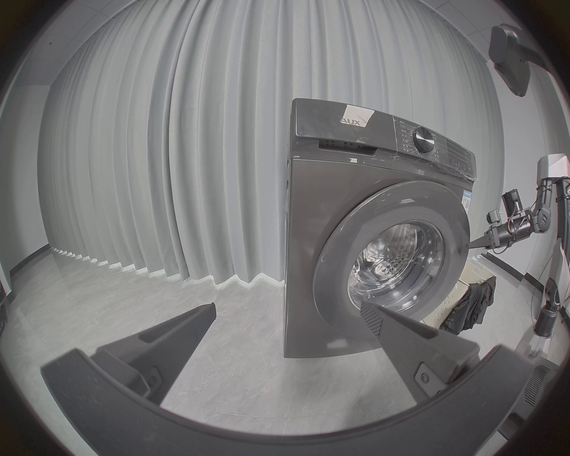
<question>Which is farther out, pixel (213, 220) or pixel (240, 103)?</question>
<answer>pixel (213, 220)</answer>
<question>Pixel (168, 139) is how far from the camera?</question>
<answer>~0.647 meters</answer>
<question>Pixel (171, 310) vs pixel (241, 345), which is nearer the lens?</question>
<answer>pixel (241, 345)</answer>
